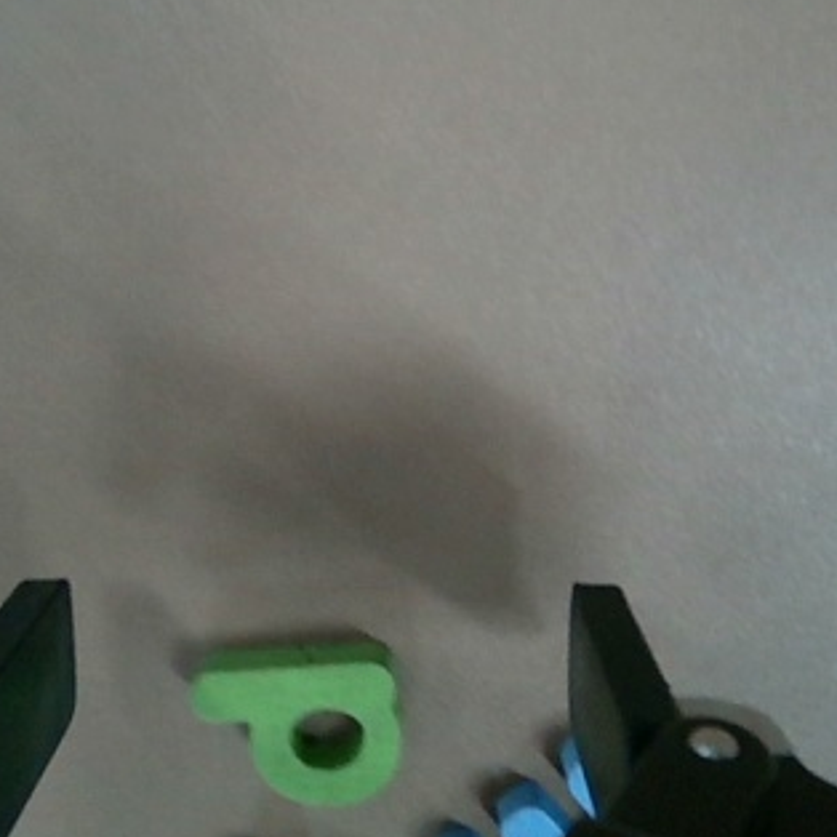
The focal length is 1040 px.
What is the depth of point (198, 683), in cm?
16.2
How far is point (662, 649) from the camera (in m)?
0.166
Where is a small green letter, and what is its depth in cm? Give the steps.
Location: (318, 707)
Endpoints: (293, 648), (301, 803)
Apparent span = √((301 - 293)² + (803 - 648)²) = 155 px
Physical span ≈ 2.5 cm
Distance from the camera = focal length · physical span / apparent span = 1040 · 2.5 / 155 = 16.8 cm
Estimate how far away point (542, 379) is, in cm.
16.0
